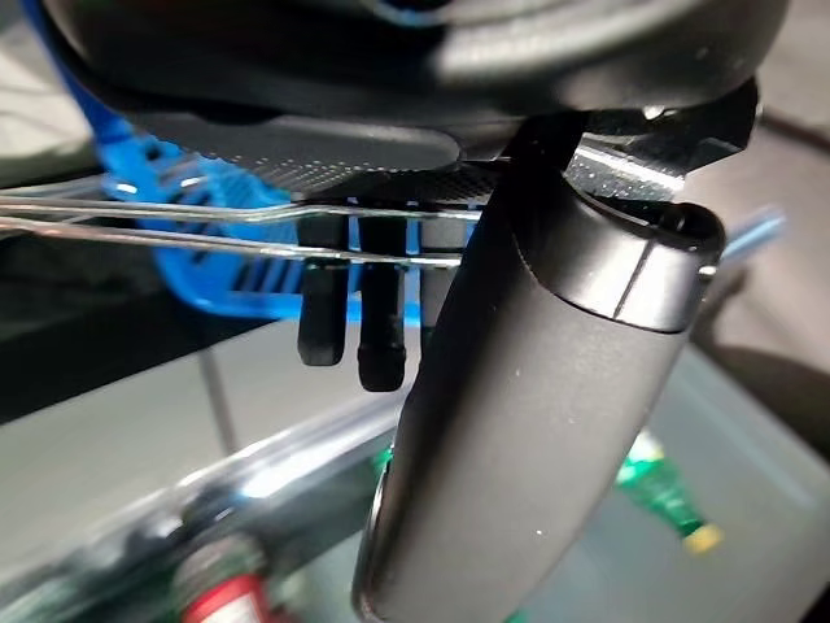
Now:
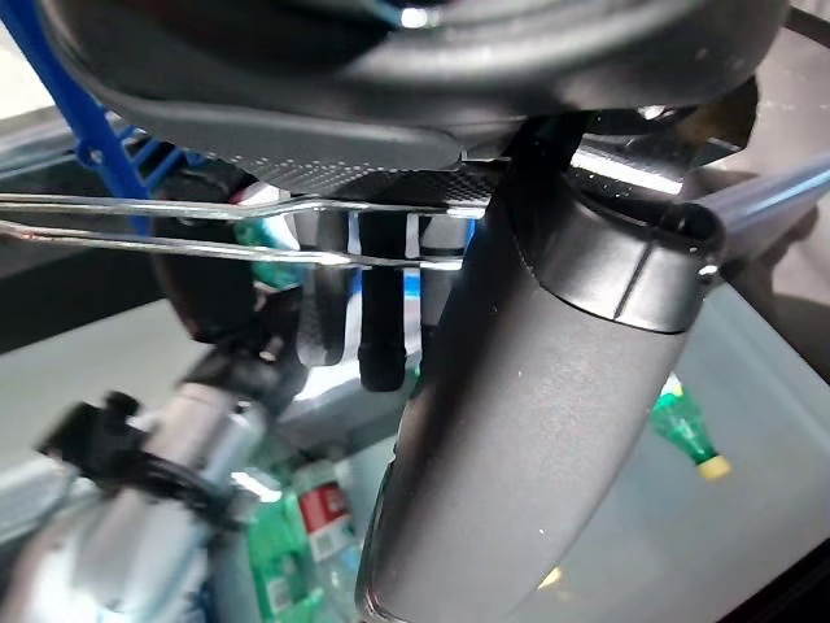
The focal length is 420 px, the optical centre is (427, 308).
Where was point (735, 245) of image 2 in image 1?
hidden
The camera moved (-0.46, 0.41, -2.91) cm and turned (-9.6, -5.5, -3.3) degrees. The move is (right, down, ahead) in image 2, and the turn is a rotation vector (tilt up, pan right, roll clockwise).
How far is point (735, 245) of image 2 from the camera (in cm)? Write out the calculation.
Same point in image 1: hidden, so can't triangulate
Depth ~ 59.7 cm
